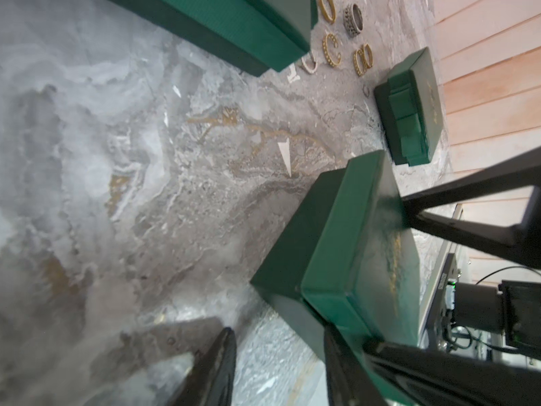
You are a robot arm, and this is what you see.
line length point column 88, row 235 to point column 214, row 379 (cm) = 5.4
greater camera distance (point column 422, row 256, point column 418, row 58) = point column 422, row 256
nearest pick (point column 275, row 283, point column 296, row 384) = point column 275, row 283
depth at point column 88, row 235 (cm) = 6.8
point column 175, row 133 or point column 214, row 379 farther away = point column 175, row 133
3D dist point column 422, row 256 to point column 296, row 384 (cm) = 26.7
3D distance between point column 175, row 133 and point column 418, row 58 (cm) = 23.1
